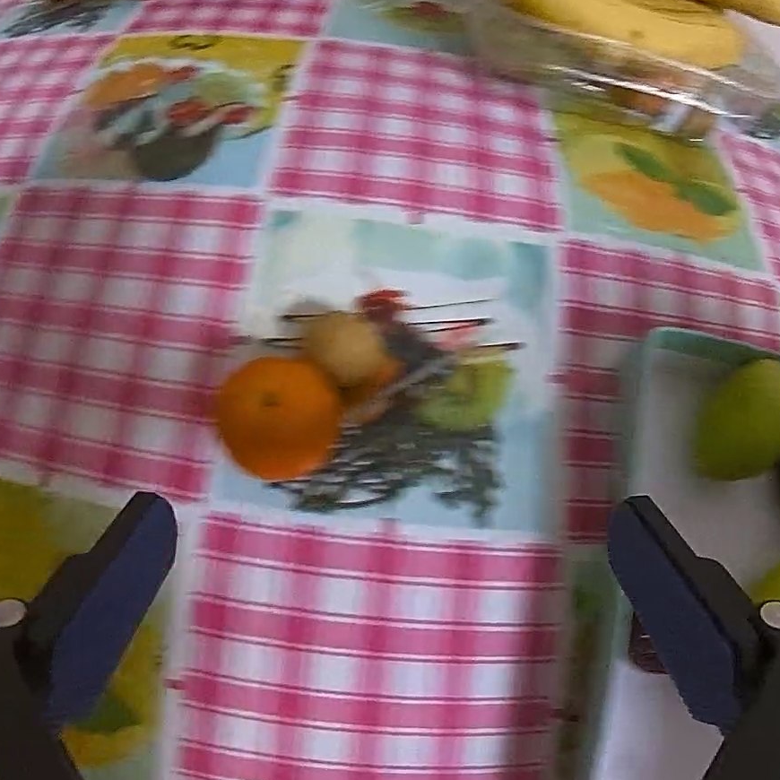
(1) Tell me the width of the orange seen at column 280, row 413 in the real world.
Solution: 3.8 cm
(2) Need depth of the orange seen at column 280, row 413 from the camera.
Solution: 15.5 cm
